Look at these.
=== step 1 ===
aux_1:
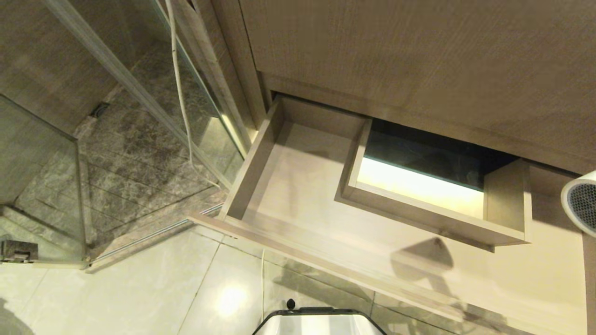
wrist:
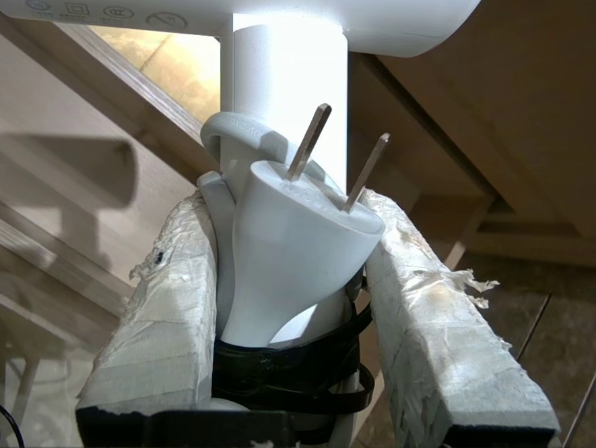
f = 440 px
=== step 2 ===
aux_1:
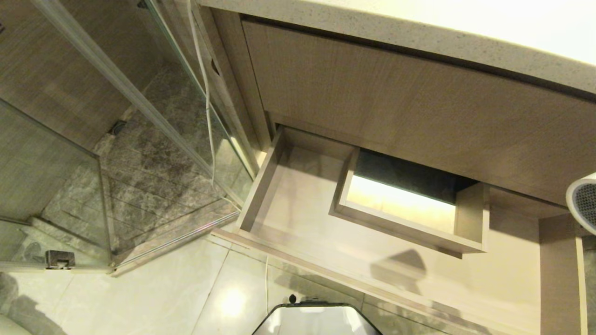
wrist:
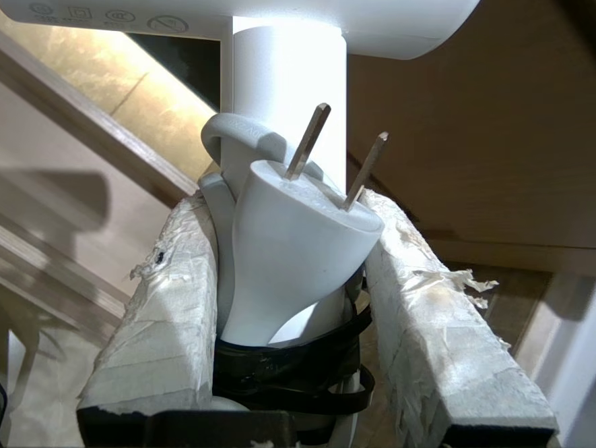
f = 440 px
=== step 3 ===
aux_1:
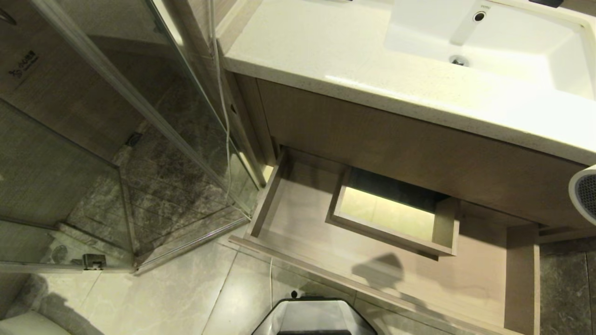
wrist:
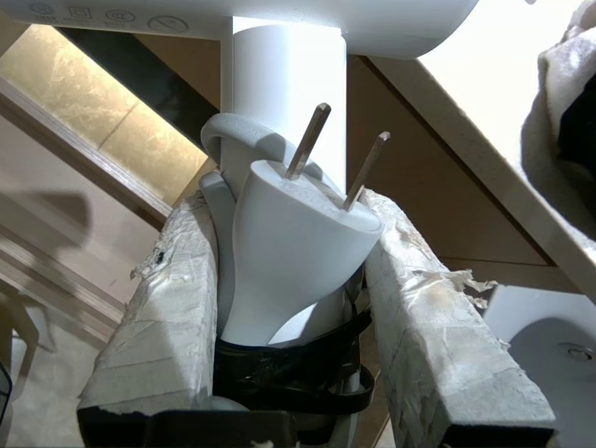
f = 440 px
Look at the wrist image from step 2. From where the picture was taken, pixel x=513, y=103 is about 38 centimeters away.
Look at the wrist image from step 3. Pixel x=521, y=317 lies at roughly 75 centimeters from the camera.
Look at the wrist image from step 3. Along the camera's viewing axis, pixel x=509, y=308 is 74 centimeters out.
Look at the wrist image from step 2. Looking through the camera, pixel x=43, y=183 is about 55 centimeters away.
